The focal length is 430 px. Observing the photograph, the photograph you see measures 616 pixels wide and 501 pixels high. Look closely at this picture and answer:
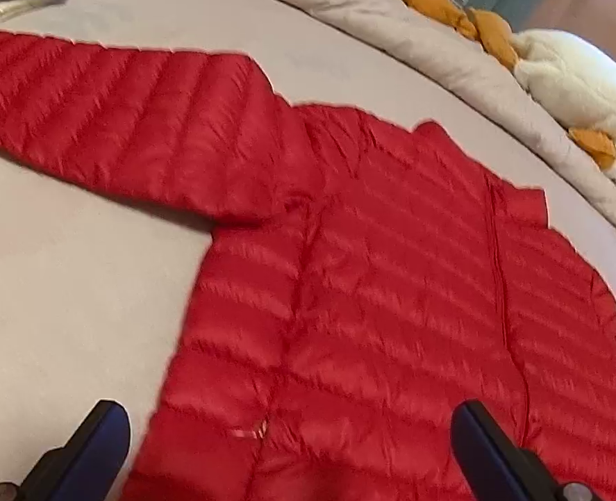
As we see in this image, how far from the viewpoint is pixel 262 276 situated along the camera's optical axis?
0.23 m

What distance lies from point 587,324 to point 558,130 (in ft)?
1.75

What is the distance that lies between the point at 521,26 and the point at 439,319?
137.9 centimetres

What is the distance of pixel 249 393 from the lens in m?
0.19

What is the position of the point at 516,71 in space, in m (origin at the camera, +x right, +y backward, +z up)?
(0.446, -0.785, 0.392)

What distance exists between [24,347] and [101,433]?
0.12 metres

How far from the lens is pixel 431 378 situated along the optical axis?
0.757 feet

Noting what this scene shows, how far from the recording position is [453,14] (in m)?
0.90

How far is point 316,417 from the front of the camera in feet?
0.62

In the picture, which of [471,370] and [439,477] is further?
[471,370]

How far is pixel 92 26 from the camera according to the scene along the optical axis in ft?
1.24

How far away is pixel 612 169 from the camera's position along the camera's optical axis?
749mm

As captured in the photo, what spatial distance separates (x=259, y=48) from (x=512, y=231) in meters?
0.36

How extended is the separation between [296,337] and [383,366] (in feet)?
0.17

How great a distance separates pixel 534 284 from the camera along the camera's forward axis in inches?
14.19

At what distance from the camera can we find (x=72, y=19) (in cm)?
37.4

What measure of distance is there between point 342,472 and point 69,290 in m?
0.16

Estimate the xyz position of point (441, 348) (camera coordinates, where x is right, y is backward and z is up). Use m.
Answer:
(0.083, -0.250, -0.059)

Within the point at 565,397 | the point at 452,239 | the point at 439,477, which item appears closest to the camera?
the point at 439,477

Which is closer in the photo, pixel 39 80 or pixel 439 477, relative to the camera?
pixel 439 477

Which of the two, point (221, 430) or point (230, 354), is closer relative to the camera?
point (221, 430)

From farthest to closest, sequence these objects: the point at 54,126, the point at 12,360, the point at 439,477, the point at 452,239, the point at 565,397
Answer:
1. the point at 452,239
2. the point at 565,397
3. the point at 54,126
4. the point at 439,477
5. the point at 12,360

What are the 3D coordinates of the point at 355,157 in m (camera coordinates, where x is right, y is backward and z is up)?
(0.040, -0.349, 0.078)
